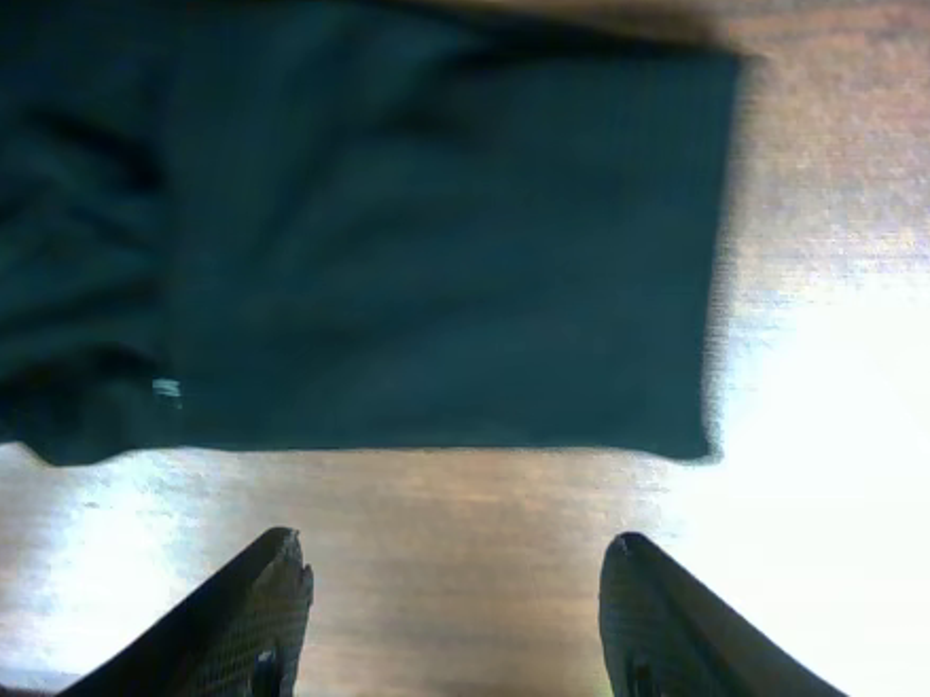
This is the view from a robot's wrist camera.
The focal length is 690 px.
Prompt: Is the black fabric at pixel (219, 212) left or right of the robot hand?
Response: Left!

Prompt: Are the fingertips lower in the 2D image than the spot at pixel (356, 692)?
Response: No.

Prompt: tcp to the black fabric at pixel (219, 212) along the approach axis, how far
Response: About 19.0 centimetres.

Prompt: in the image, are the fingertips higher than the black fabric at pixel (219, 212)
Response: No.

